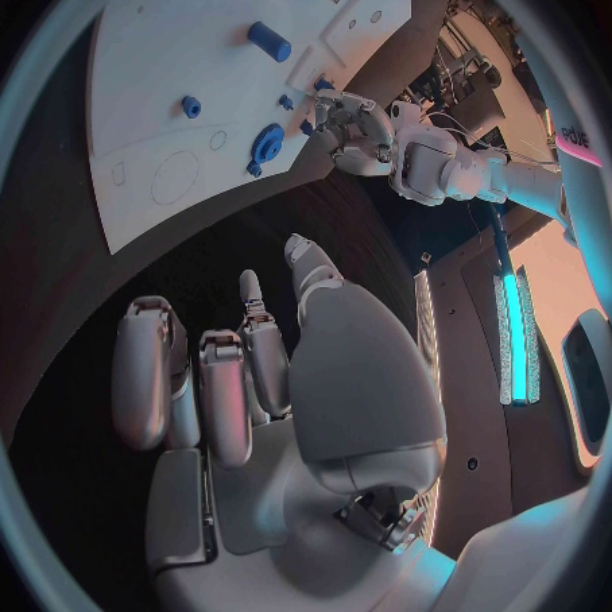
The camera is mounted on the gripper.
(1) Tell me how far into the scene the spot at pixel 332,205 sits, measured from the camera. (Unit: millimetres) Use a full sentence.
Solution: Along the camera's viewing axis, the spot at pixel 332,205 is 1560 millimetres out.
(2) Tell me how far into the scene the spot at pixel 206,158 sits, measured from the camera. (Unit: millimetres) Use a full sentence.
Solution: Along the camera's viewing axis, the spot at pixel 206,158 is 175 millimetres out.
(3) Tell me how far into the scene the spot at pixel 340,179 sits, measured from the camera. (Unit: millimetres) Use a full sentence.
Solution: Along the camera's viewing axis, the spot at pixel 340,179 is 1883 millimetres out.
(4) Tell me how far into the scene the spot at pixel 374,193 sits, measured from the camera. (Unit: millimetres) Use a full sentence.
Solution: Along the camera's viewing axis, the spot at pixel 374,193 is 2224 millimetres out.
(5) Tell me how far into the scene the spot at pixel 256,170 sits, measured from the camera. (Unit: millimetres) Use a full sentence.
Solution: Along the camera's viewing axis, the spot at pixel 256,170 is 264 millimetres out.
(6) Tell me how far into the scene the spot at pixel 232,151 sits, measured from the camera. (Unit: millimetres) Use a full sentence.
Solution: Along the camera's viewing axis, the spot at pixel 232,151 is 204 millimetres out.
